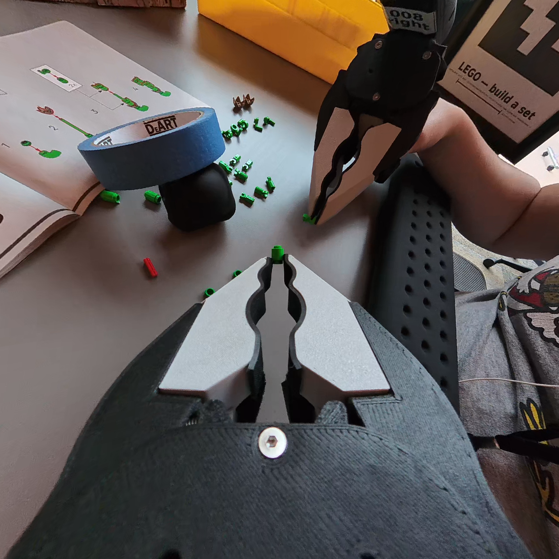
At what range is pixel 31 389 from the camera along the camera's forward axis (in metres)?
0.127

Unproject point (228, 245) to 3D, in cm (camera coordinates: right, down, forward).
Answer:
(-4.4, -2.9, 20.4)

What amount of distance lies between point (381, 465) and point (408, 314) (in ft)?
0.617

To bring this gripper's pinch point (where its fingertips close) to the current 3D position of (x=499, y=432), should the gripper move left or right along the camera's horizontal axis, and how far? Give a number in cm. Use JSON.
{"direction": "right", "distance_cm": 18.3}

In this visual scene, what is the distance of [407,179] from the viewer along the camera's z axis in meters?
0.303

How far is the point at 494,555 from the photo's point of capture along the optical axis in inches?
1.46

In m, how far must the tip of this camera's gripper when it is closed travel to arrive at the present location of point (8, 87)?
0.272

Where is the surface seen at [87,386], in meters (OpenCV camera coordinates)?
(-0.110, 0.061, 0.135)

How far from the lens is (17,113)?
18.6 cm

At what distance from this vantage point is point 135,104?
23.6cm

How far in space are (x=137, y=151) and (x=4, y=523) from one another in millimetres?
193

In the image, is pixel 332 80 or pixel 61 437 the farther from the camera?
pixel 332 80

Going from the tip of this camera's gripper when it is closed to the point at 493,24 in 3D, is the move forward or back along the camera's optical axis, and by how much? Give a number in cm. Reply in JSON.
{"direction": "forward", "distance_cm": 23.2}

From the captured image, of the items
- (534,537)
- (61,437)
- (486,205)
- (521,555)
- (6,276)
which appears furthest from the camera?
(486,205)

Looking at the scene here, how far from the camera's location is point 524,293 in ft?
0.797

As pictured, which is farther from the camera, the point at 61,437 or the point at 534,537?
the point at 534,537

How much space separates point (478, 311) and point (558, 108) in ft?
1.295

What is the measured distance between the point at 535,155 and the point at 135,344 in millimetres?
4543

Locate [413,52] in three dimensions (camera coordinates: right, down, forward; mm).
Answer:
(107, -181, 187)

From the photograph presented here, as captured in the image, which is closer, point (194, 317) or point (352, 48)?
point (194, 317)

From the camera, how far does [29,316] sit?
0.458 ft

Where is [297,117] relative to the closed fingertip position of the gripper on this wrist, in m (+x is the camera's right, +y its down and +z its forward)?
(0.026, -0.208, 0.170)

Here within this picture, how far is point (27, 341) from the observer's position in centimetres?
13.5

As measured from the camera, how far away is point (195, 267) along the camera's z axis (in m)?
0.186

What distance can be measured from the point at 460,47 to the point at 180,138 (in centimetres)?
58.3

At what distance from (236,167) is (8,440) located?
253 mm

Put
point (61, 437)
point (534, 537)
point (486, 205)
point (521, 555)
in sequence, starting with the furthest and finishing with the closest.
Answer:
point (486, 205) → point (534, 537) → point (61, 437) → point (521, 555)
